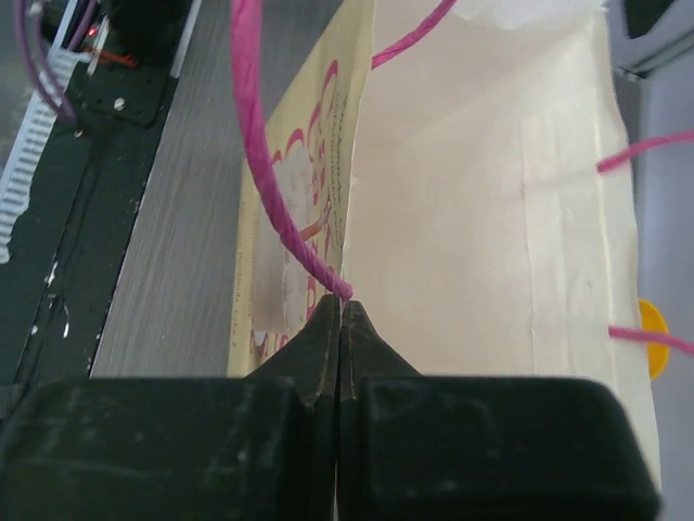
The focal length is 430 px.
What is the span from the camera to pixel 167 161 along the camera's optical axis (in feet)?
1.552

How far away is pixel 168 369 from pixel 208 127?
27.5 centimetres

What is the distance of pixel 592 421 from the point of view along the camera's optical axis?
1.28 inches

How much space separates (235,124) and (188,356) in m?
0.271

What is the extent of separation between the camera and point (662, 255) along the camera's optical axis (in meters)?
0.657

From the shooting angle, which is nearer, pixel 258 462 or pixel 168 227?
pixel 258 462

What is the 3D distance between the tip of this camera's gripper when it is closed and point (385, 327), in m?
0.179

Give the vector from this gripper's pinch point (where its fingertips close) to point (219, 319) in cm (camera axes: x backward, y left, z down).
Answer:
(-31.7, 13.9, 4.8)

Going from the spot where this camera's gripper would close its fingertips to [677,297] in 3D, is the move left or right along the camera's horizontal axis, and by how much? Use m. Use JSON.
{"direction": "right", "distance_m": 0.488}

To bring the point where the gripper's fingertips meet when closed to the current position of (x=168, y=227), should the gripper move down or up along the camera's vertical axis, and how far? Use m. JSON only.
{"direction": "up", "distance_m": 0.054}

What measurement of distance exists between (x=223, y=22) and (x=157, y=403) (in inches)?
23.07

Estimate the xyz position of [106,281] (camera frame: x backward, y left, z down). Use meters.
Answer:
(-0.437, 0.250, 0.022)

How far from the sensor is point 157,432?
32 mm

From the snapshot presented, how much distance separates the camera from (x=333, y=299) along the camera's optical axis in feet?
0.449

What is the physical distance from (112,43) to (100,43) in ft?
0.060

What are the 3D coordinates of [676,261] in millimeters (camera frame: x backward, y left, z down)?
(-634, -495, 2)

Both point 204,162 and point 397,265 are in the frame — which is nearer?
point 397,265

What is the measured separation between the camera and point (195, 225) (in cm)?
47.3

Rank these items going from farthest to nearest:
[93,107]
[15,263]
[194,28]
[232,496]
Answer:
[194,28] > [93,107] > [15,263] > [232,496]

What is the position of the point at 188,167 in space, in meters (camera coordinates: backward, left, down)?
(-0.479, 0.182, -0.104)

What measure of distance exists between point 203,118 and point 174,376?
0.954 ft

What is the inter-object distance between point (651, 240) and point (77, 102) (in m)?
0.821

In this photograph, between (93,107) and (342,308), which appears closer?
(342,308)

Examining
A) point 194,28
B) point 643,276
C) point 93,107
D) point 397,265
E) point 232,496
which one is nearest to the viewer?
point 232,496

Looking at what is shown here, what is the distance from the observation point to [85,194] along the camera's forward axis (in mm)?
441

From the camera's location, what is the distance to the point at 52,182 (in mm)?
433

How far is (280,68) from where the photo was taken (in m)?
0.530
